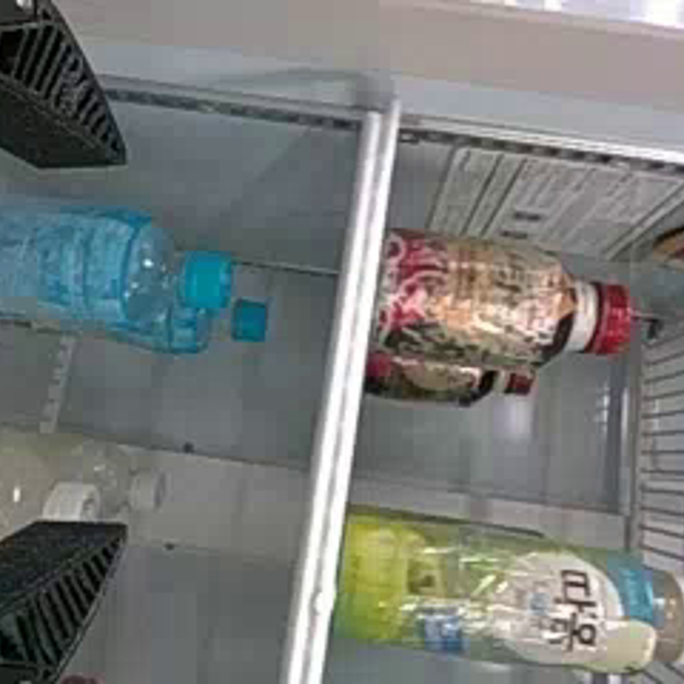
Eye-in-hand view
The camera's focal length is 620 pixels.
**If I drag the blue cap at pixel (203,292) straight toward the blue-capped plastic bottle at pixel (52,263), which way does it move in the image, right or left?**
left

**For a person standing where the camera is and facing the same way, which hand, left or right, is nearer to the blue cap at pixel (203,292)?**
left

